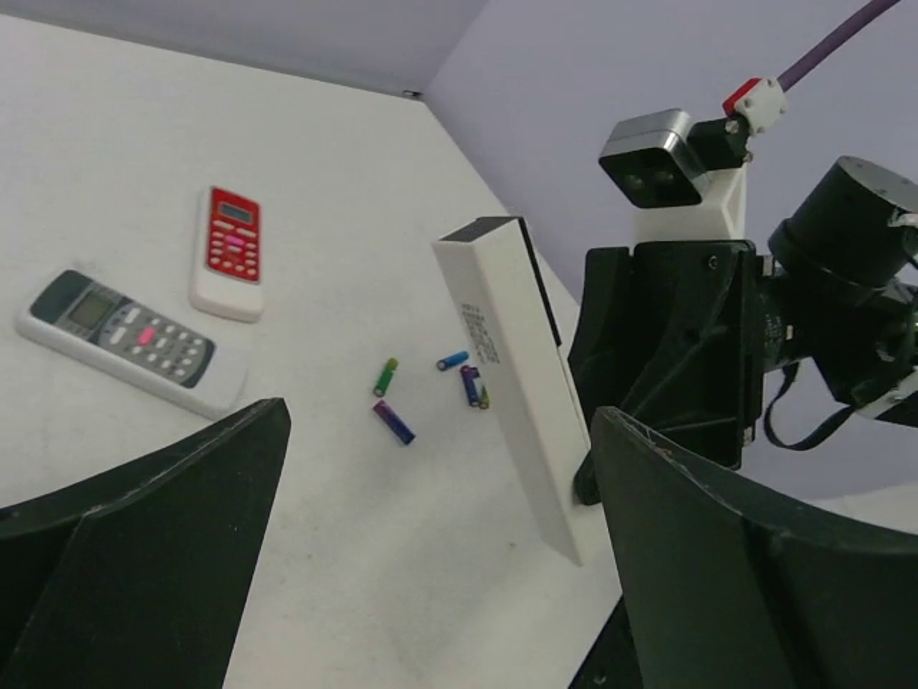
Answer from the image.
Operator: After the green-yellow battery at (x=390, y=366) and the narrow white remote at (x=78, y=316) trade places, the green-yellow battery at (x=390, y=366) ends up on which side of where it started in the image, right or left?
Robot: left
Operator: If the blue battery at (x=380, y=408) were nudged slightly to the left from the camera's view, would the blue battery at (x=380, y=408) and the narrow white remote end up further apart or closer together?
Robot: closer together
Operator: If the green-yellow battery at (x=390, y=366) and the narrow white remote swapped places, would the green-yellow battery at (x=390, y=366) look smaller to the camera afterward?
Robot: no
Operator: If the blue battery at (x=380, y=408) were moved farther out on its current side of the gripper, which way would it go in the image, left or right?
Robot: left
Operator: If a point cloud filter discards everything beyond a cutoff distance, which of the narrow white remote or the green-yellow battery at (x=390, y=366) could survive while the other is cut?
Robot: the narrow white remote
